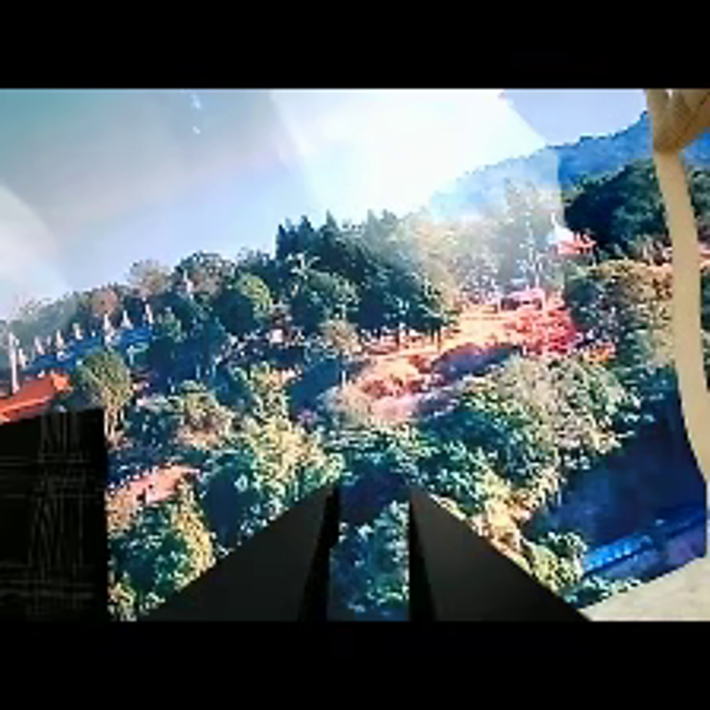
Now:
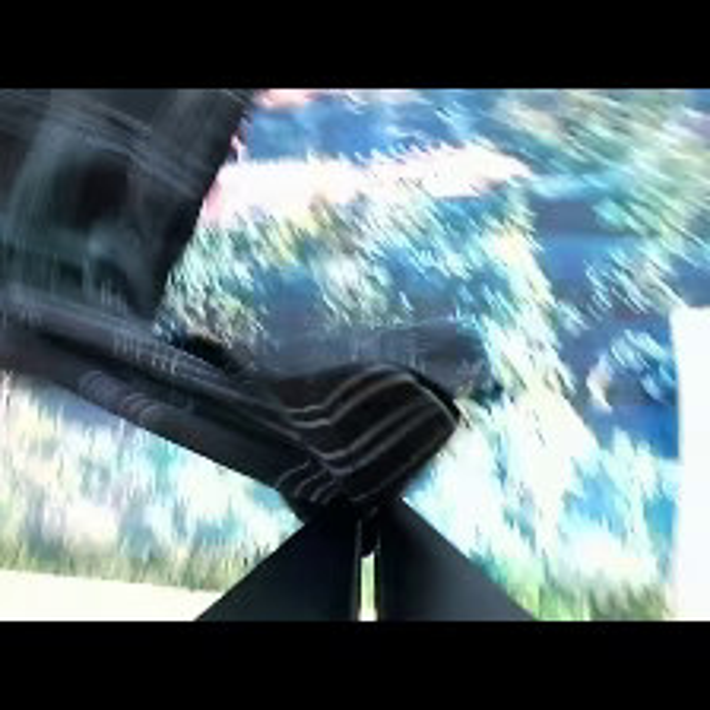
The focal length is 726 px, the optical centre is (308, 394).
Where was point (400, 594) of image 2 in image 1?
on the gripper
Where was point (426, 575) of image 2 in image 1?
on the gripper
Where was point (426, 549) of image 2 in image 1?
on the gripper
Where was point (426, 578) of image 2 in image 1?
on the gripper
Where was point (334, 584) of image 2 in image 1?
on the gripper
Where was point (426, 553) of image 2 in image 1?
on the gripper
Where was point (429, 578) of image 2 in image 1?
on the gripper
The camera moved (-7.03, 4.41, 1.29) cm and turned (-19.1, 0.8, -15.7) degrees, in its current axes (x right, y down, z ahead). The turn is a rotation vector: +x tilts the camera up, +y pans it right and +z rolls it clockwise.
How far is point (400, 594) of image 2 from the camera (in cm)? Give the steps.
Match in image 1: it moves with the camera, so can't triangulate
Depth by eye: about 12.0 cm
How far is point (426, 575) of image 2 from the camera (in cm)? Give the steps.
Match in image 1: it moves with the camera, so can't triangulate
Depth by eye: about 11.7 cm
